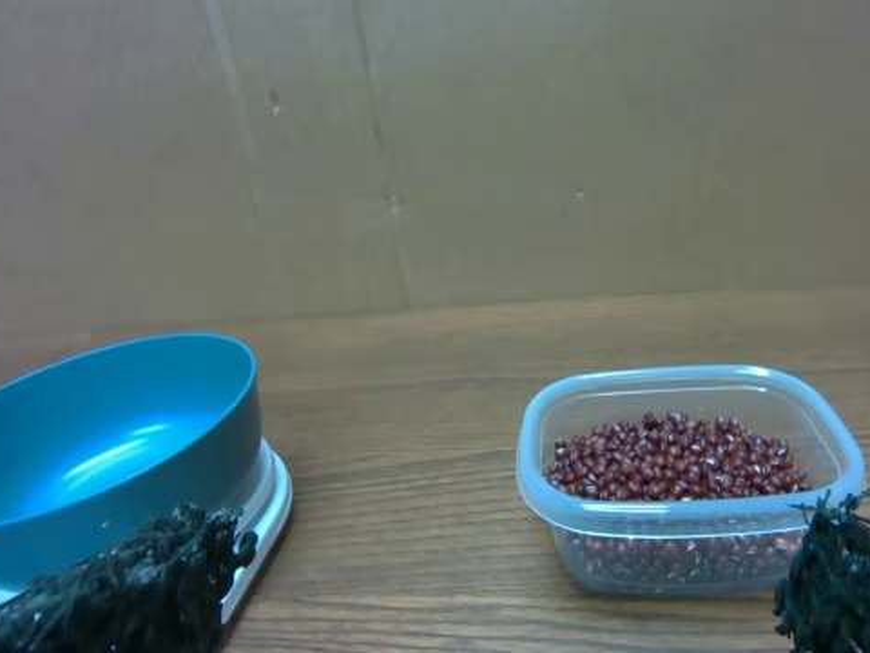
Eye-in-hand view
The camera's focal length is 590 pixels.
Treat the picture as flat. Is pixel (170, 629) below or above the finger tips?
below
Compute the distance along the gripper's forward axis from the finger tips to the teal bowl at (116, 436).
0.237 metres
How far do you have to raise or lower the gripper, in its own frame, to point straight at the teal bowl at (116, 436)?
down 0.150 metres
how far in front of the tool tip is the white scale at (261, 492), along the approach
0.196 metres
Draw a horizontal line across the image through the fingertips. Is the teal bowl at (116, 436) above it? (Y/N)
Y
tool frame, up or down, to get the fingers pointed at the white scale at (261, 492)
down
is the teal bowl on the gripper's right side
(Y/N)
N
